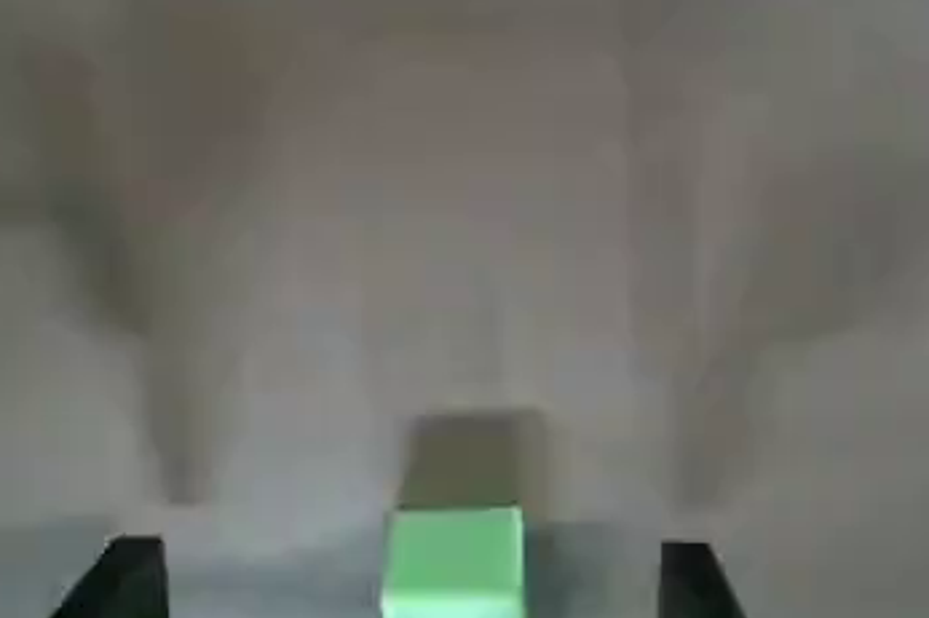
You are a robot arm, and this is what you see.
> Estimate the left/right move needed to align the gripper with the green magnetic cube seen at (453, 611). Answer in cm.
Right by 0.6 centimeters
